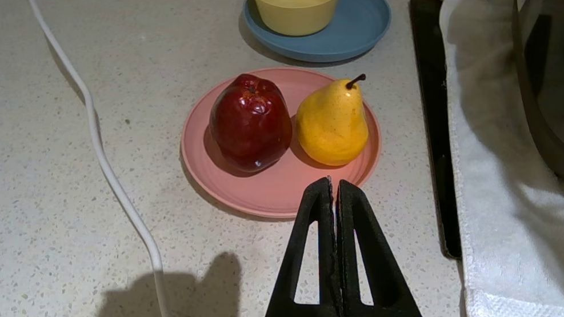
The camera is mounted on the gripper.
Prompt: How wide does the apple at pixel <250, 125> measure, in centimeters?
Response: 7 centimeters

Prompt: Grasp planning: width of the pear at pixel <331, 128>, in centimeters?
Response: 6 centimeters

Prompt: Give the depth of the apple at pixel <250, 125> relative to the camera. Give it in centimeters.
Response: 31 centimeters

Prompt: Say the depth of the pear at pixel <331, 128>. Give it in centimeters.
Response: 33 centimeters

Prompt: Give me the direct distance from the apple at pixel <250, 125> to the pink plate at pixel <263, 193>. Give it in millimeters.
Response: 65 millimeters

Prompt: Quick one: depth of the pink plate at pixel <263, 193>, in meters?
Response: 0.34 meters

